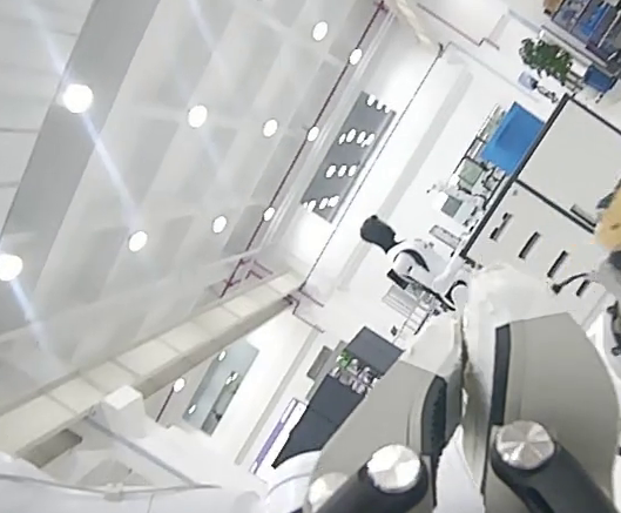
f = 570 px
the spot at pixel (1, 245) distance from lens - 4456mm.
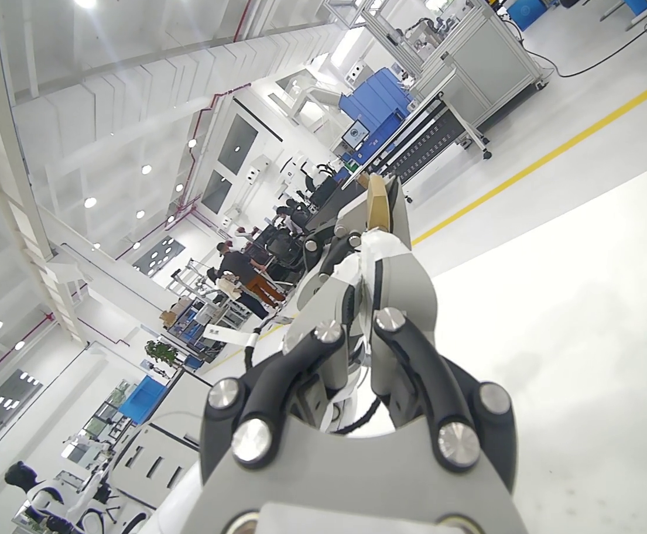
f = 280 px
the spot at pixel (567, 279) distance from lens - 371mm.
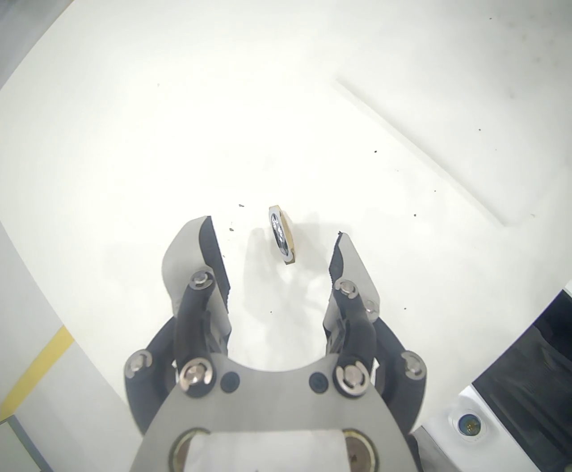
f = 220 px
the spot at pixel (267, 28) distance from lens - 191mm.
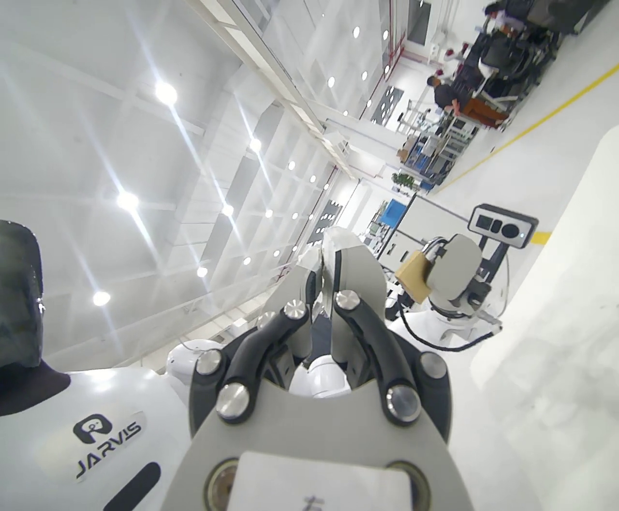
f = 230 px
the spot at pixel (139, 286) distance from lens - 3453mm.
